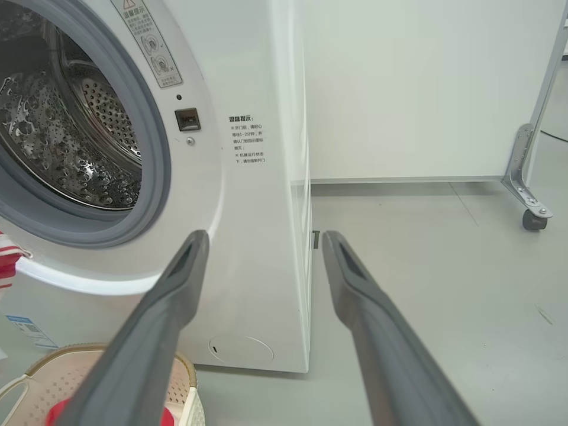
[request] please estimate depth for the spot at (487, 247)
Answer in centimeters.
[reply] 71.9
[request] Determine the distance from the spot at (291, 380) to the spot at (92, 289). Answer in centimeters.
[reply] 34.2
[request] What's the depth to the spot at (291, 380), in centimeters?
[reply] 46.4
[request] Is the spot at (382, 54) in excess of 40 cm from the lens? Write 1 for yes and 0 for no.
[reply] 1
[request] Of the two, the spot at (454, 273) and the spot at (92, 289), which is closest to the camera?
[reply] spot at (92, 289)
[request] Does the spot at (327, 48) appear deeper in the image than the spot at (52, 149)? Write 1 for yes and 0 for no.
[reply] 1
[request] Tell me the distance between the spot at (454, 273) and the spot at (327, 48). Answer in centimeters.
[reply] 58.8
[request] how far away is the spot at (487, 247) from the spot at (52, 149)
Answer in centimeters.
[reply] 96.6
